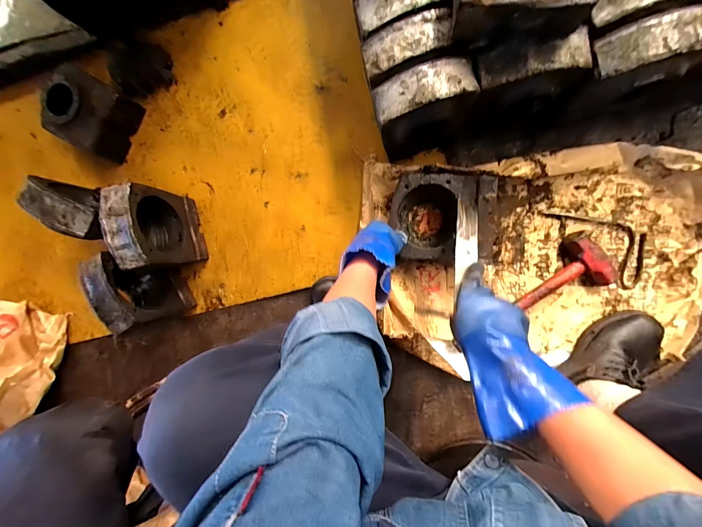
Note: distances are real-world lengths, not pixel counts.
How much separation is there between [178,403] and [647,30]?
72.7cm

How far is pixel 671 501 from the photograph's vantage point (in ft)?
0.739

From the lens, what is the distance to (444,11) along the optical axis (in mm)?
469

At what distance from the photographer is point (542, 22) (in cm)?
40.8

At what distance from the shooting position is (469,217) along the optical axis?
549 millimetres

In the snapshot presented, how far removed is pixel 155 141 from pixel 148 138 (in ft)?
0.050

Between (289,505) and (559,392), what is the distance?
0.288m

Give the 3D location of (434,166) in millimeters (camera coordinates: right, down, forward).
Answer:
(161, -187, 599)

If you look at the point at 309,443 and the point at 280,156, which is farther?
the point at 280,156

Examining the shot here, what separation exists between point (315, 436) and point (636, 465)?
0.863 feet

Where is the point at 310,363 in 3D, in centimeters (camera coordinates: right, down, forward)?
(-3.4, 8.5, 26.5)

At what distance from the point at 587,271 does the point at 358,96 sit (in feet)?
1.907

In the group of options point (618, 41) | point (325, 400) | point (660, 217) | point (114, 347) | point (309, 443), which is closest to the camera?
point (309, 443)

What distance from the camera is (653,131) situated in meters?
0.590

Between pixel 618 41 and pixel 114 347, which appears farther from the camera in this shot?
pixel 114 347

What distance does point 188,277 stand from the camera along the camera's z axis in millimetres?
772

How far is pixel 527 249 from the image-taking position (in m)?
0.627

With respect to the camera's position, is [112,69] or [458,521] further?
[112,69]

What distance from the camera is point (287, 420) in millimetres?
212

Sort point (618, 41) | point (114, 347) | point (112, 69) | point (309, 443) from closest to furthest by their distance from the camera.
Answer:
point (309, 443) < point (618, 41) < point (112, 69) < point (114, 347)

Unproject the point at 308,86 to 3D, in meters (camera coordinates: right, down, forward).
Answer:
(-0.092, -0.382, 0.672)

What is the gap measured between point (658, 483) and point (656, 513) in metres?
0.022

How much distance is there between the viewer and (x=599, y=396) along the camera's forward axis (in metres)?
0.512
